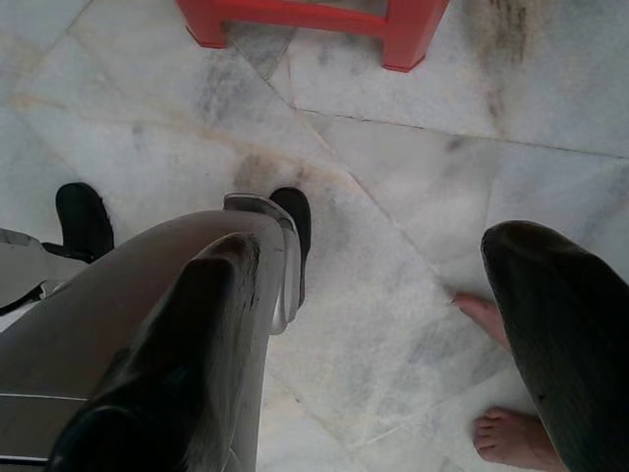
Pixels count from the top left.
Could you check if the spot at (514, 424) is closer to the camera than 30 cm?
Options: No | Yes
No
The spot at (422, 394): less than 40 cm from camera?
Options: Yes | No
No
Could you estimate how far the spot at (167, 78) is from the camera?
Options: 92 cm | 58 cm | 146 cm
58 cm
